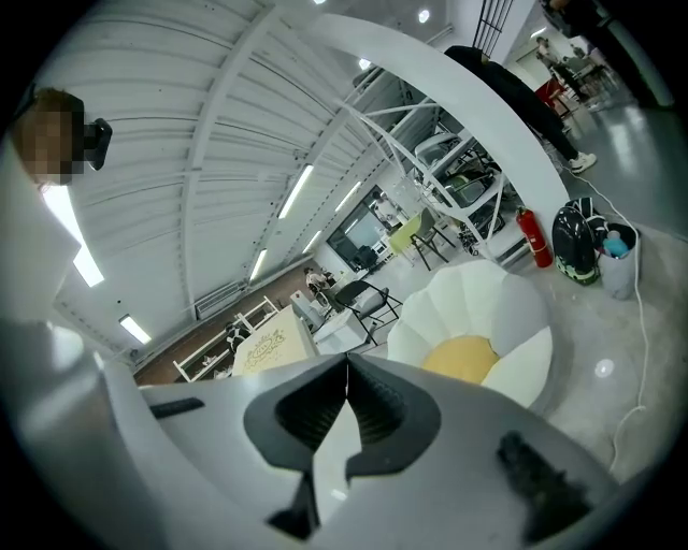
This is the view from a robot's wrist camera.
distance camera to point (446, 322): 0.86 metres
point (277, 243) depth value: 5.02 metres
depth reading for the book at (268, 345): 0.25 metres
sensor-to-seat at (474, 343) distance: 0.68 metres
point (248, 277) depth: 4.69 metres
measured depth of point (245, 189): 2.35 metres
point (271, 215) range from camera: 3.63 metres
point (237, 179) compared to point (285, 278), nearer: point (237, 179)
